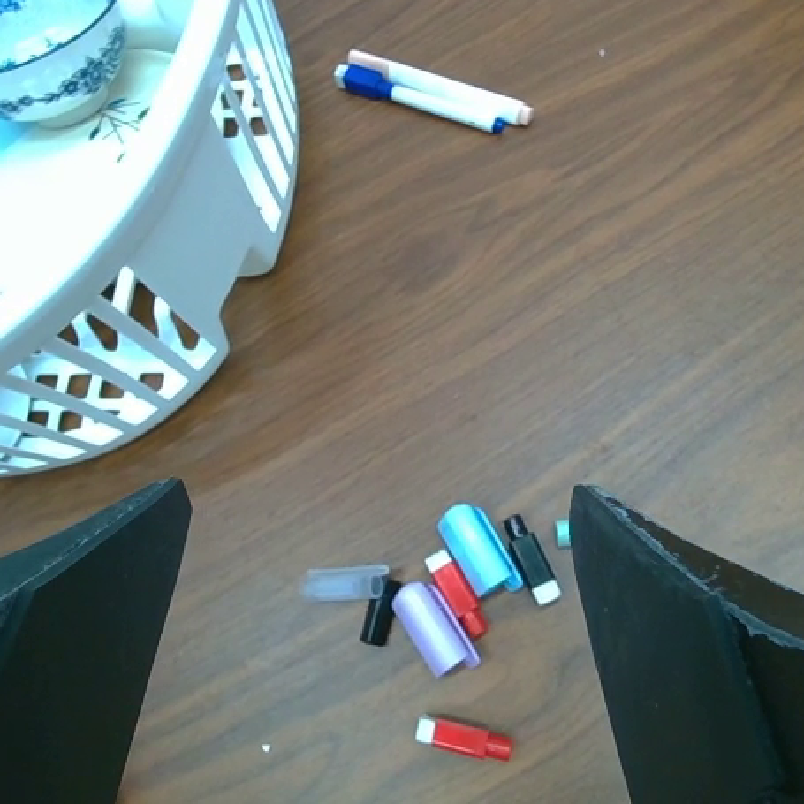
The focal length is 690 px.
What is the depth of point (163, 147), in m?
0.232
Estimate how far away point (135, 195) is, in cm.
22.9
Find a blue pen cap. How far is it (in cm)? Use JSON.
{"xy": [470, 539], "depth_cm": 30.8}
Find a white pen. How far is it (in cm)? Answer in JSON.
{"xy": [511, 110], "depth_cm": 39.1}
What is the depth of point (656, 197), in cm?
36.9
